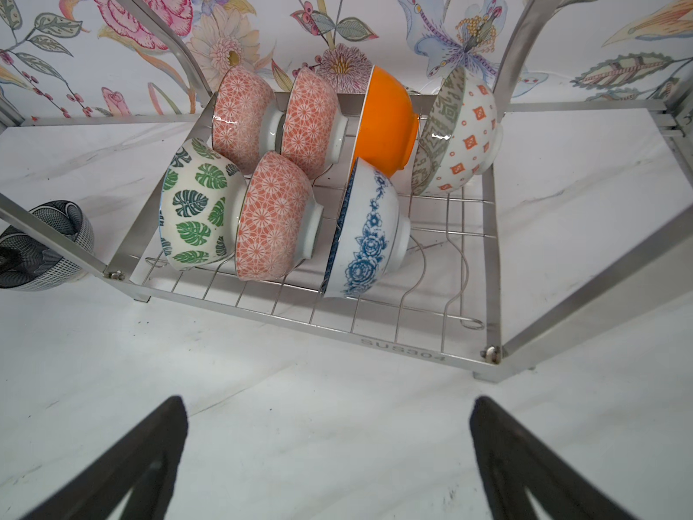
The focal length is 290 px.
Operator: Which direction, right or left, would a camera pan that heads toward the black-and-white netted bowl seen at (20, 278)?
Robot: left
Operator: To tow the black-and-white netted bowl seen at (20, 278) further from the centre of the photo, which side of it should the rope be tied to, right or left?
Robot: left
